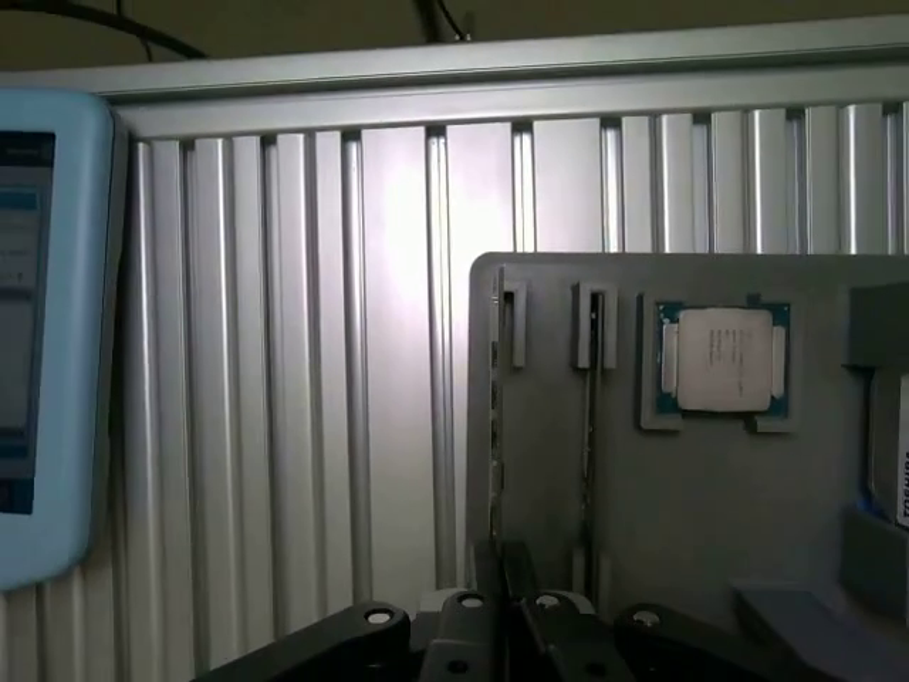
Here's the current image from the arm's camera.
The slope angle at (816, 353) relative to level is 0°.
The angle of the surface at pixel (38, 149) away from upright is 86°.
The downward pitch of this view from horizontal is 86°.
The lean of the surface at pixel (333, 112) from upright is 90°.
